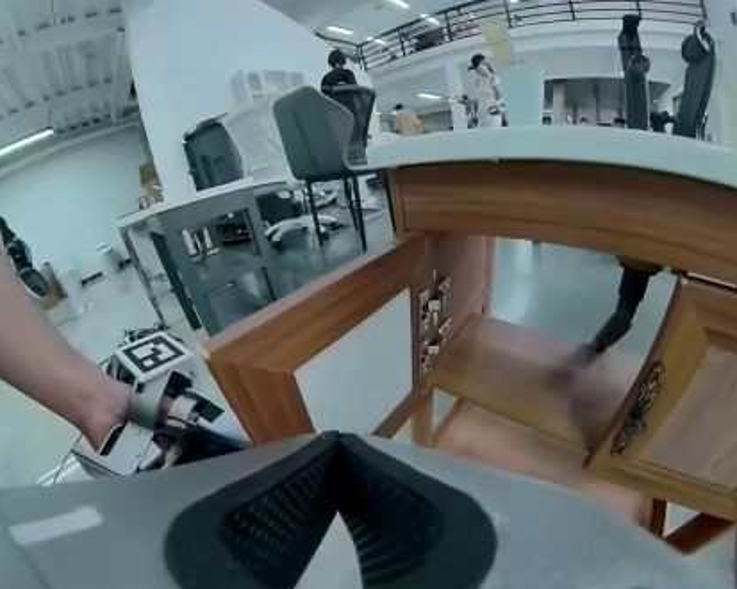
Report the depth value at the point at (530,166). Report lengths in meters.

Roughly 0.200 meters.

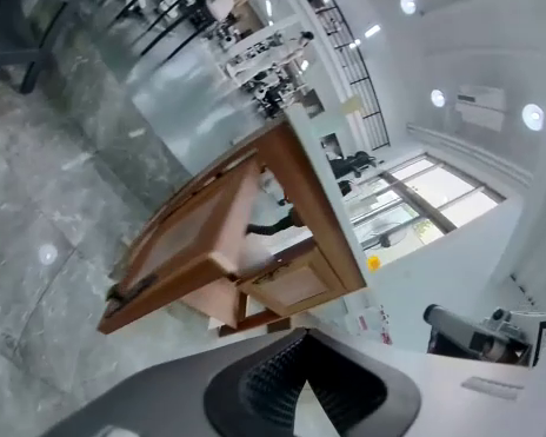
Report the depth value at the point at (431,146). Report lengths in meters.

Roughly 4.252 meters.

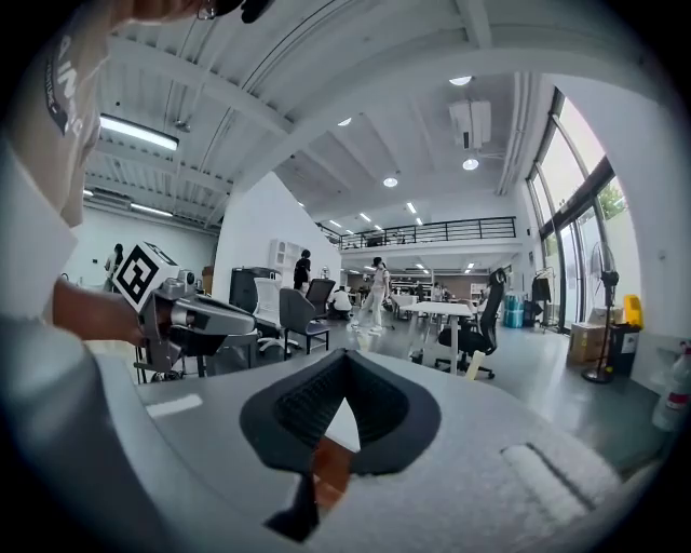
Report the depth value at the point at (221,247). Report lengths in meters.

Roughly 2.124 meters.

